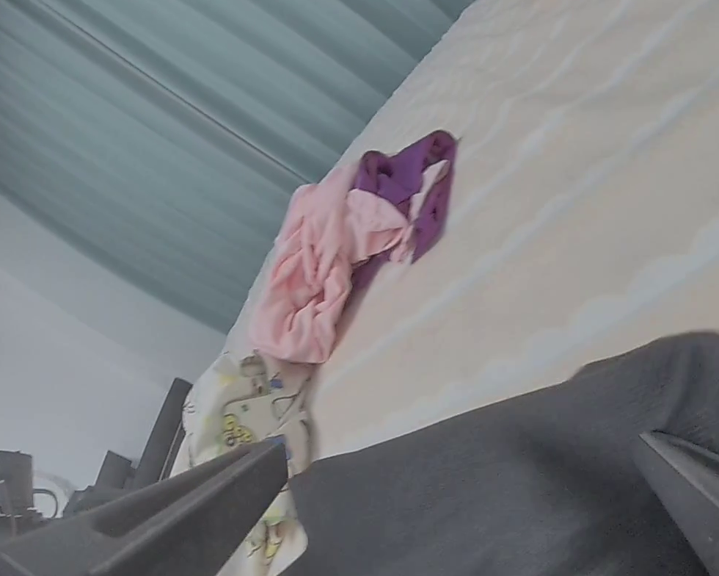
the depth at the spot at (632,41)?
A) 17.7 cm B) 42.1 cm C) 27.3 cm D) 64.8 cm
A
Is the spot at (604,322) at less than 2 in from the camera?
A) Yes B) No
B
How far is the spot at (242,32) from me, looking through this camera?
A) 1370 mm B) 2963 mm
A
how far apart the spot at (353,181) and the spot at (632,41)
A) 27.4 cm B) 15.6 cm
A
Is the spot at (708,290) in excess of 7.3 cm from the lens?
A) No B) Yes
B
